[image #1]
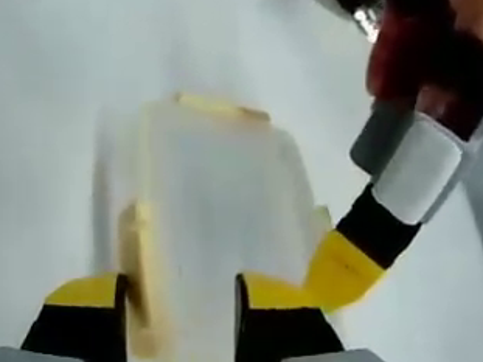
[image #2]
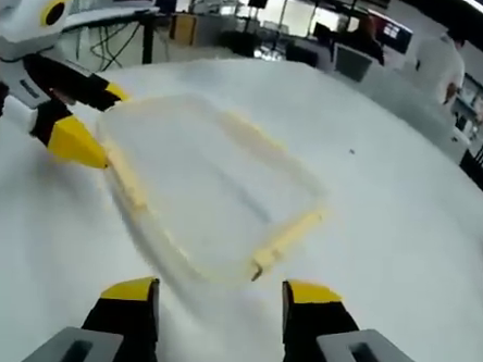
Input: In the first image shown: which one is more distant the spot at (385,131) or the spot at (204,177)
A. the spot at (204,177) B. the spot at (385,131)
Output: A
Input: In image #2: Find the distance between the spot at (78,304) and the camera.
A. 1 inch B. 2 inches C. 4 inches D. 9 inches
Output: C
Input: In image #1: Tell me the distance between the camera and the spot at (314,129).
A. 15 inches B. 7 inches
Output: A
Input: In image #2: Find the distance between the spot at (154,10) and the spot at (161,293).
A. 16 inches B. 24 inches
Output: B
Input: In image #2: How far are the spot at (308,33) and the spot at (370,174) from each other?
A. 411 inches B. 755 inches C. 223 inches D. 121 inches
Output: C
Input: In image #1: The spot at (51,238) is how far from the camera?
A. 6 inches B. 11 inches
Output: A
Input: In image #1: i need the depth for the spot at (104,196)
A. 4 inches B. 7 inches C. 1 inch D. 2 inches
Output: B
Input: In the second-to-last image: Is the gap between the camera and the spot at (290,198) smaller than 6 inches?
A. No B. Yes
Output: A
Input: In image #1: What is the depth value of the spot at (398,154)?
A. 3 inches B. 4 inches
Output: B
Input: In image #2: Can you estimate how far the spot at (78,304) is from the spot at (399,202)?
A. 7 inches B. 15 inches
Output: B
